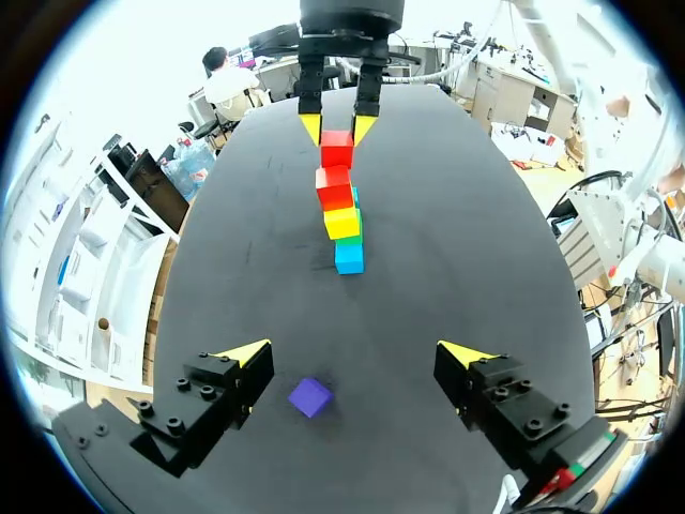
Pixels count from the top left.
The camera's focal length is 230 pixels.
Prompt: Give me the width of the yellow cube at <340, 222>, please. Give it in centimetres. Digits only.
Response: 3.1

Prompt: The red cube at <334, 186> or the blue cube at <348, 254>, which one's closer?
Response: red cube

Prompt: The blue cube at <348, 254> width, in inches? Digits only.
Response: 1.2

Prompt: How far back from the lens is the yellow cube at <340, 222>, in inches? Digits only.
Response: 8.3

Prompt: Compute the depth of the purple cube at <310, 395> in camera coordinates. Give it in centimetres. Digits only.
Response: 18.8

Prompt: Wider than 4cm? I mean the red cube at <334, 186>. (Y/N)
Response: N.

